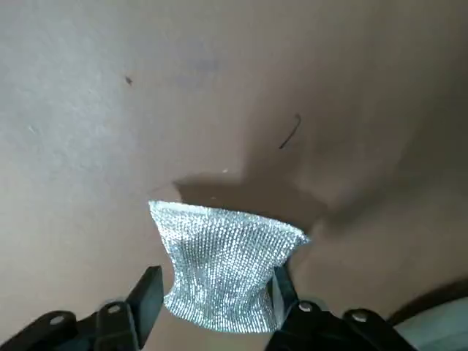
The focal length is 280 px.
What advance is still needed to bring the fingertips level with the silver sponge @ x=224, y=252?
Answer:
About 0.5 inches.
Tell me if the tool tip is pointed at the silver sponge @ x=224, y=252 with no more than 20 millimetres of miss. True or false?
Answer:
true
